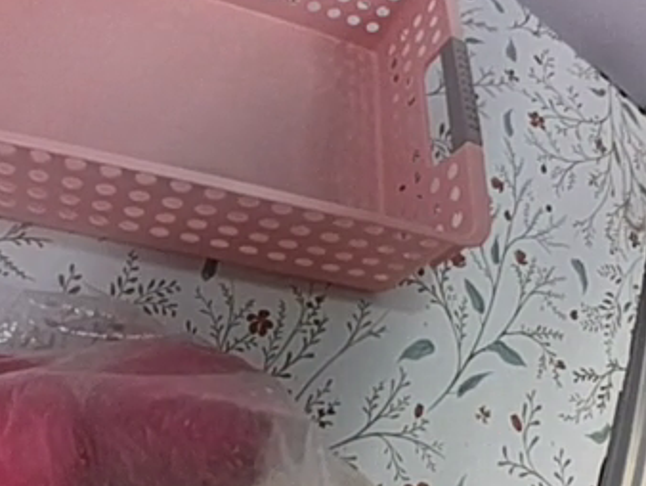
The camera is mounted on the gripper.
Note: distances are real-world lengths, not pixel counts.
- d(the spot at <415, 217>, the spot at <553, 171>): 19.1cm
- d(the spot at <547, 60>, the spot at <503, 245>): 23.5cm
- d(the spot at <434, 121>, the spot at <417, 358>): 13.5cm
- the spot at <503, 245> observed depth: 43.0cm
- camera depth of the spot at <415, 217>: 35.9cm
- larger camera distance the spot at <547, 60> or the spot at <417, 358>: the spot at <547, 60>
